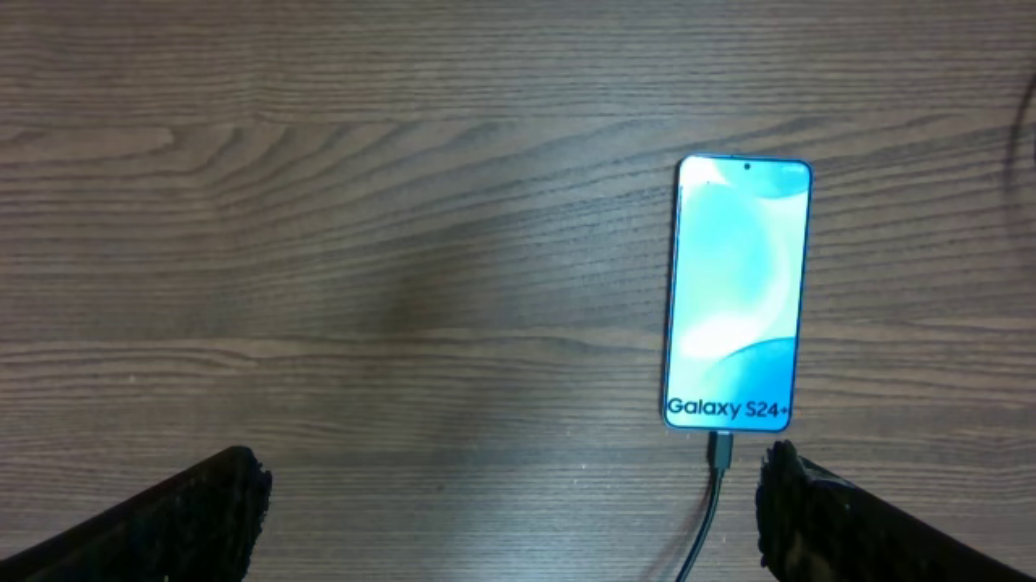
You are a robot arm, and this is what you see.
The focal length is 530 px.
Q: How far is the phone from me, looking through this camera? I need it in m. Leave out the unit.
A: 0.295
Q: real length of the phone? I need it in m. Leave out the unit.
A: 0.157
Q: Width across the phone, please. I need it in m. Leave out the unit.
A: 0.075
